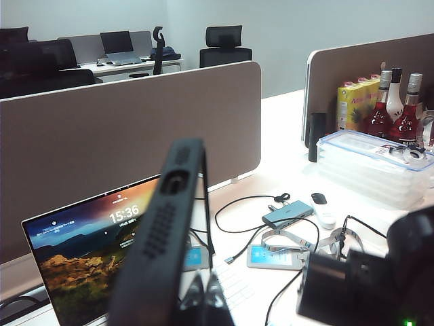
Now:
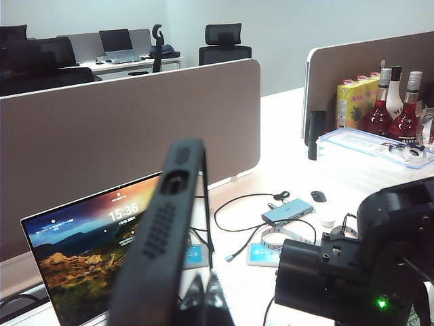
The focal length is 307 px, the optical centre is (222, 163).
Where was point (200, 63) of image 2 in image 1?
[201, 65]
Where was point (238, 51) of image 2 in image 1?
[238, 53]
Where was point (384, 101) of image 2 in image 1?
[384, 103]
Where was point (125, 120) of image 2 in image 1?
[126, 122]
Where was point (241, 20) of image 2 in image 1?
[241, 22]
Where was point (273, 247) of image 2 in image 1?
[273, 249]
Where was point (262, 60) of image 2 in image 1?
[262, 62]
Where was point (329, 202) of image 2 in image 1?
[329, 204]
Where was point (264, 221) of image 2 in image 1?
[264, 223]
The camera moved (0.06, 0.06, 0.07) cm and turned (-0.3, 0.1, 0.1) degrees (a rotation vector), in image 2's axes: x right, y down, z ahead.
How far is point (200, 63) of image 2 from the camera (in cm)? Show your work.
In image 1: (201, 65)
Lens distortion: small
Corrected for the turn = (201, 65) rotated by (0.3, -0.1, -0.1) degrees = (200, 63)
Shift in x = 200 − 200 = 0 px, too small to triangulate
Estimated depth ≈ 270.2 cm
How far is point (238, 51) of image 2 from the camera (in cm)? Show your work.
In image 1: (238, 53)
Lens distortion: small
Corrected for the turn = (238, 53) rotated by (0.3, -0.1, -0.1) degrees = (237, 51)
Shift in x = 237 − 238 = -1 px, too small to triangulate
Estimated depth ≈ 246.1 cm
